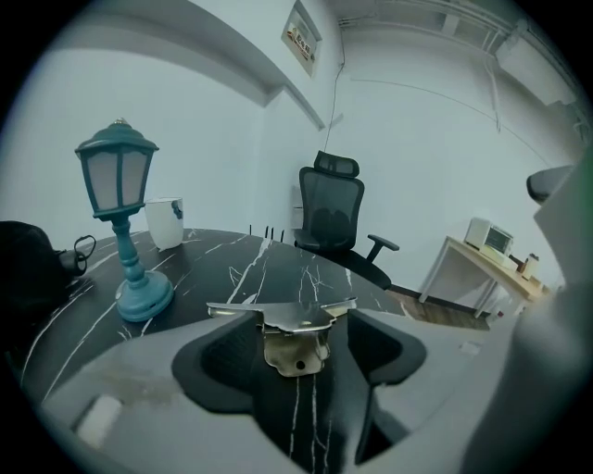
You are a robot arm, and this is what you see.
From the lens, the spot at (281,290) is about 18.1cm away.
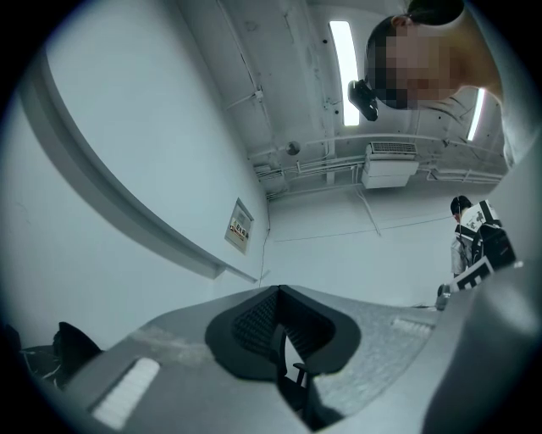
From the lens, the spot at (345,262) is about 146.5cm away.
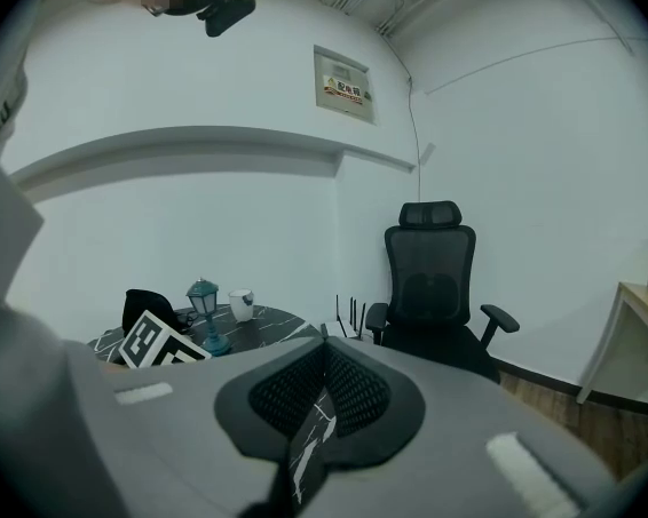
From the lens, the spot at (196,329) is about 44.1cm away.
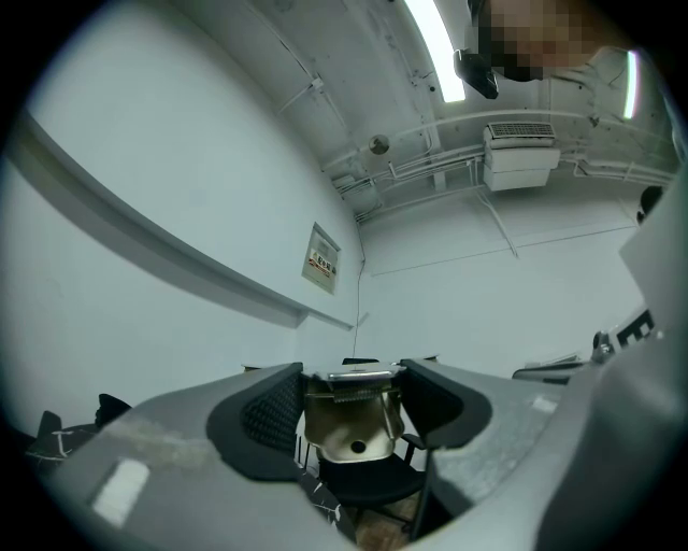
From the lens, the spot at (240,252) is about 72.3cm away.
